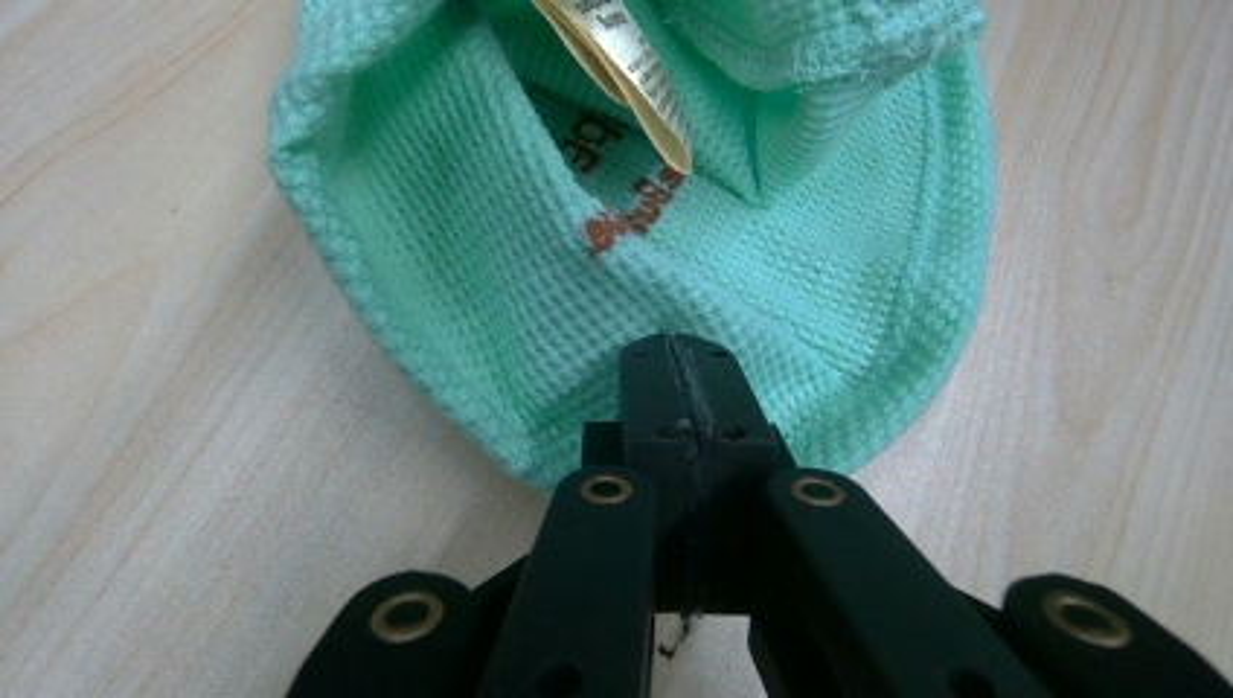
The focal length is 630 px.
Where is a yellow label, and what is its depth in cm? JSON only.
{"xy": [617, 59], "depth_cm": 8.7}
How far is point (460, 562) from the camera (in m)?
0.104
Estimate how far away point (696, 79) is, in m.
0.101
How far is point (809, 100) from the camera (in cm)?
8.9
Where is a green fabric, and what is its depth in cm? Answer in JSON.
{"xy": [815, 219], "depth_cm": 11.3}
